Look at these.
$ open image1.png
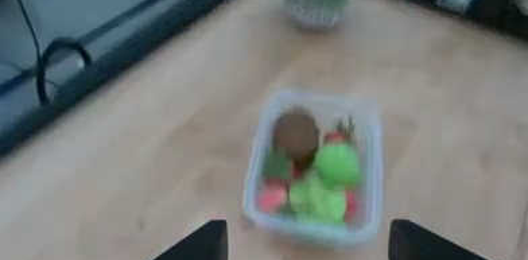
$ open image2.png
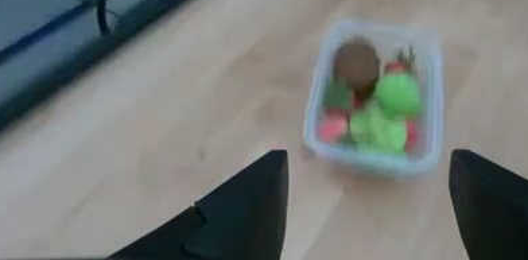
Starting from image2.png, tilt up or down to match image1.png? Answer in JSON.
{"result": "up"}
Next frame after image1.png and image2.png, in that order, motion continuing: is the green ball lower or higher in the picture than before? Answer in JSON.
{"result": "higher"}
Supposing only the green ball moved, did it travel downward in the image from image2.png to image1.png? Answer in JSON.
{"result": "yes"}
